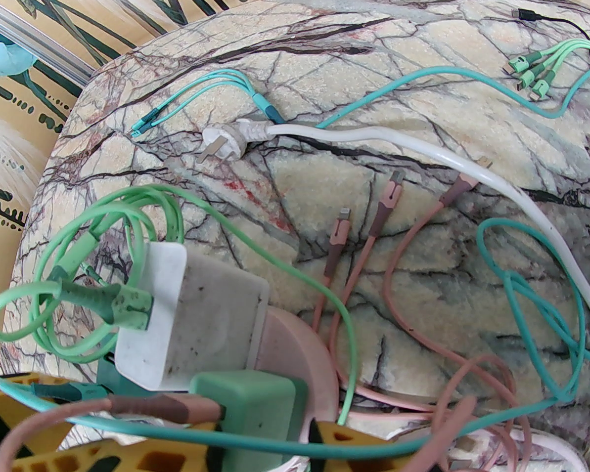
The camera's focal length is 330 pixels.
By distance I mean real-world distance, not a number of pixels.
**Question:** distance between the spot at pixel x=250, y=123 and the spot at pixel x=397, y=52?
**Answer:** About 12.1 centimetres.

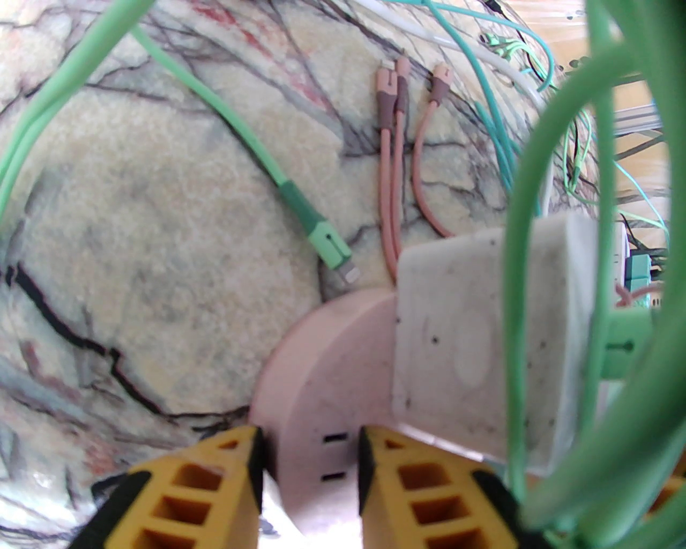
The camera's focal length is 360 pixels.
**Question:** distance between the spot at pixel x=432, y=430 and the spot at pixel x=120, y=225?
**Answer:** About 10.0 centimetres.

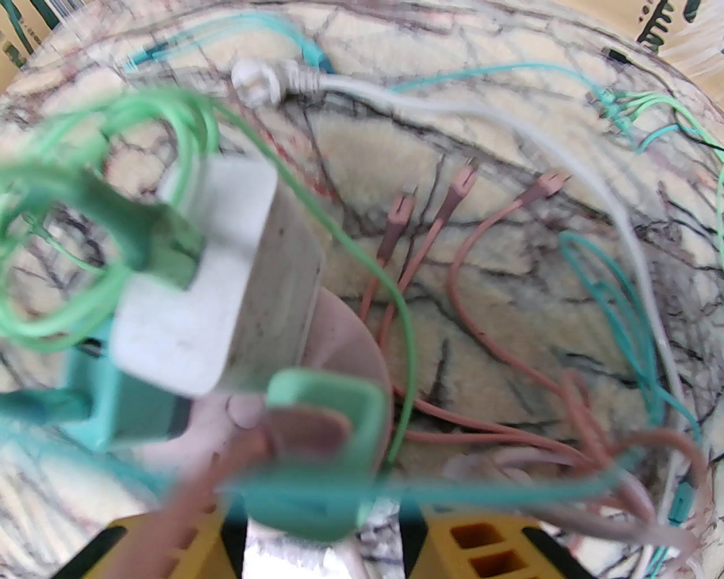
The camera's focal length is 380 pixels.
**Question:** distance between the spot at pixel x=228, y=308 and the spot at pixel x=50, y=461?
**Answer:** About 19.5 centimetres.

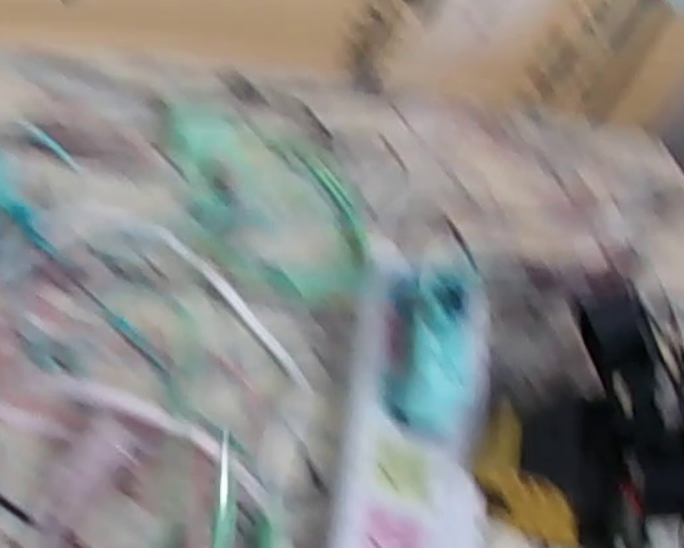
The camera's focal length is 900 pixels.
**Question:** distance between the spot at pixel x=126, y=288 and the spot at pixel x=74, y=359?
**Answer:** About 6.0 centimetres.

